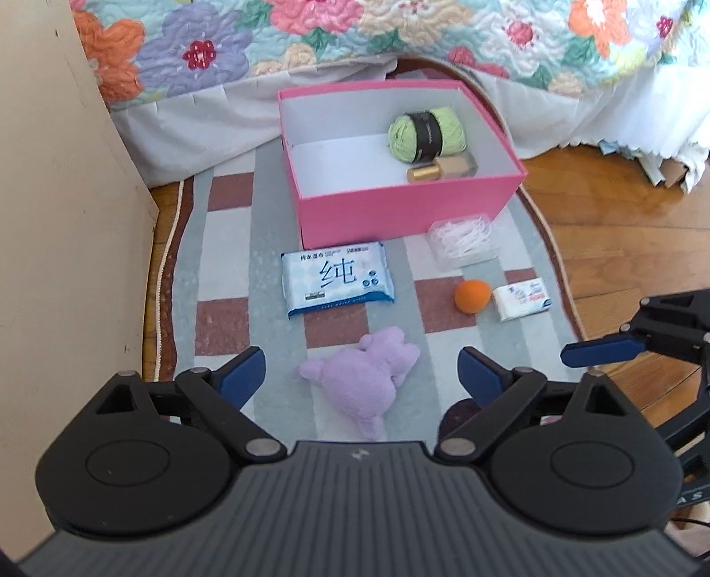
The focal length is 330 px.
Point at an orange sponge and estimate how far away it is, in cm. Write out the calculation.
Position in the image: (471, 295)
Edge pixels: (472, 279), (472, 314)
Apparent span = 314 - 279 = 35 px
True span: about 4.0 cm
Distance = focal length * true span / apparent span = 330 * 4.0 / 35 = 37.7 cm
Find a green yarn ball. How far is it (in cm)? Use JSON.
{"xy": [403, 133], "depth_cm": 44.4}
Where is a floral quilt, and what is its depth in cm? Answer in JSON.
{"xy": [149, 51], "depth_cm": 27.8}
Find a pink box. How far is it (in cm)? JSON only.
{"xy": [353, 193], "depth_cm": 31.9}
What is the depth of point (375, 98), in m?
0.440
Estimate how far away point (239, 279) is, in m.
0.381
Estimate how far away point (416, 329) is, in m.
0.372
